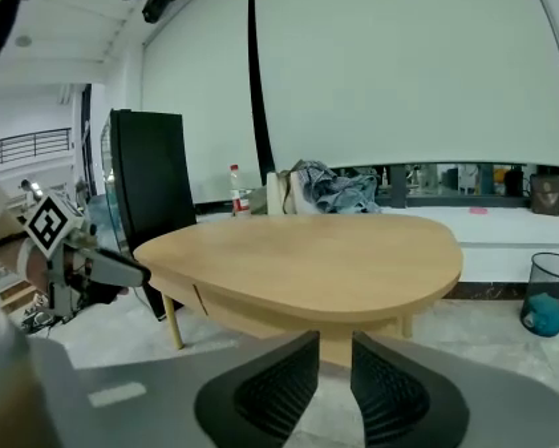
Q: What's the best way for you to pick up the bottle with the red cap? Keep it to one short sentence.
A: Grip it gently around the middle and keep it upright, so it isn't crushed or spilled.
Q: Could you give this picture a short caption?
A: Bare wooden table in a bright room
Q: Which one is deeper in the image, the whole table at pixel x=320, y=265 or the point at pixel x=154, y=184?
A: The point at pixel x=154, y=184
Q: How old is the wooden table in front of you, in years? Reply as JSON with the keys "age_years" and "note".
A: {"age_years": null, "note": "The table's age can't be told from a photo."}
